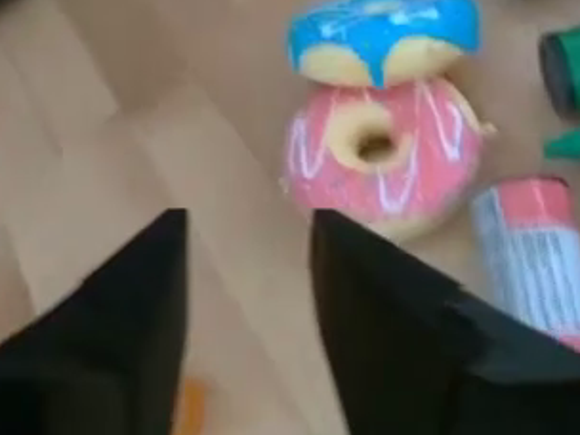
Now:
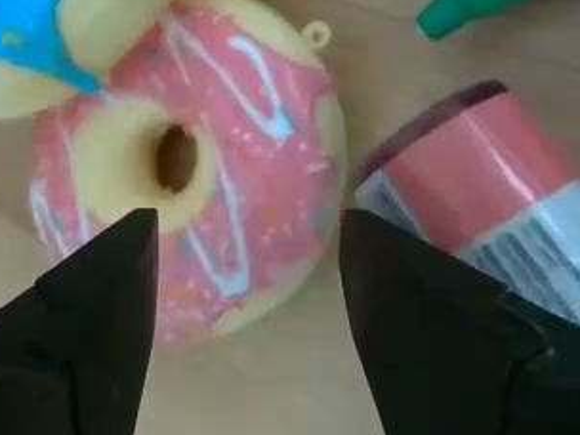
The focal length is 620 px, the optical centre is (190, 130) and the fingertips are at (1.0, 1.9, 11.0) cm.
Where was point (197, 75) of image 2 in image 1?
[423, 111]
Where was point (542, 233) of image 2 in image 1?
[555, 238]
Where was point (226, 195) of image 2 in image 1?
[410, 167]
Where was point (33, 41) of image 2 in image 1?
[374, 51]
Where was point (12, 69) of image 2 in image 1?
[355, 58]
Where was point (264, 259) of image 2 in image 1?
[413, 206]
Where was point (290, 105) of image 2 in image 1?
[462, 147]
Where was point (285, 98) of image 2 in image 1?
[461, 143]
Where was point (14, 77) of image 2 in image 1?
[351, 62]
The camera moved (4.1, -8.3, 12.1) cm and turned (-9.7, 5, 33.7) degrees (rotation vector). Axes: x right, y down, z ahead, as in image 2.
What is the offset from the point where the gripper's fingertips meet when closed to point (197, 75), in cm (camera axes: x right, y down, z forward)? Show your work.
Match in image 1: (423, 111)
Lens distortion: small
Corrected for the turn = (423, 111) rotated by (9.7, -5, -33.7) degrees = (293, -101)
Disparity in y = -101 - 75 = -176 px
Pixels from centre = -101 - 130 = -231 px
Depth = (focal length × move down - pixels from centre × move ahead) / disparity = (620 × (-8.3) - (-231) × 12.1) / (-176) = (-5146 - (-2795.1)) / (-176) = -2350.9 / (-176) = 13.4 cm
Right of the camera = (x - centre x) × depth / focal length = (197 - 190) × 13.4 / 620 = 0.2 cm
Down from the camera = (y - centre y) × depth / focal length = (75 - 130) × 13.4 / 620 = -1.2 cm
Offset = (right, down, depth) - fingertips = (0.2, -1.2, 13.4) - (1.0, 1.9, 11.0) = (-0.8, -3.1, 2.4) cm
Between the fingers? no
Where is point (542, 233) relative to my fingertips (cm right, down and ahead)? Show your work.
Match in image 1: (555, 238)
Lens distortion: small
Corrected for the turn = (555, 238) rotated by (9.7, -5, -33.7) degrees = (461, -62)
Disparity in y = -62 - 233 = -295 px
Pixels from centre = -62 - 130 = -192 px
Depth = (focal length × move down - pixels from centre × move ahead) / disparity = (620 × (-8.3) - (-192) × 12.1) / (-295) = (-5146 - (-2323.2)) / (-295) = -2822.8 / (-295) = 9.6 cm
Right of the camera = (x - centre x) × depth / focal length = (542 - 190) × 9.6 / 620 = 5.5 cm
Down from the camera = (y - centre y) × depth / focal length = (233 - 130) × 9.6 / 620 = 1.6 cm
Offset = (right, down, depth) - fingertips = (5.5, 1.6, 9.6) - (1.0, 1.9, 11.0) = (4.5, -0.3, -1.4) cm
Between the fingers? maybe
